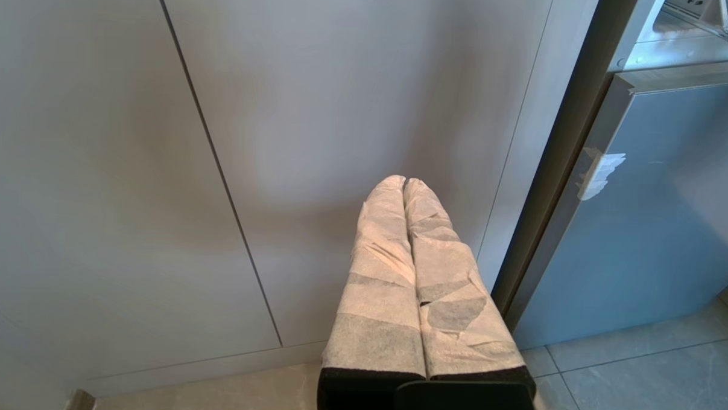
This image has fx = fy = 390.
What distance is there between the spot at pixel (x=540, y=165) and the spot at pixel (x=298, y=226) in cm? Answer in a sentence. -> distance from the spot at pixel (x=540, y=165) to the spot at pixel (x=298, y=226) is roughly 45.6 cm
What's the camera's distance to the spot at pixel (x=149, y=318) in cm? Answer in a sentence. -> The distance between the lens and the spot at pixel (x=149, y=318) is 77.1 cm.
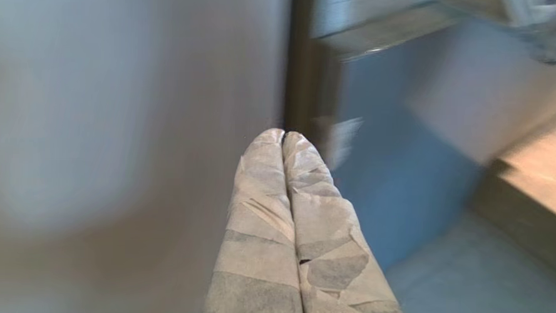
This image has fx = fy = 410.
What distance is there between the spot at pixel (x=550, y=12) and the spot at pixel (x=449, y=136) in cm? Answer in a sentence. -> distance from the spot at pixel (x=550, y=12) to the spot at pixel (x=449, y=136) is roughly 44.0 cm
What's the camera's distance to the spot at pixel (x=240, y=95) in cm? Answer in a sentence. -> The distance between the lens and the spot at pixel (x=240, y=95) is 52.3 cm.
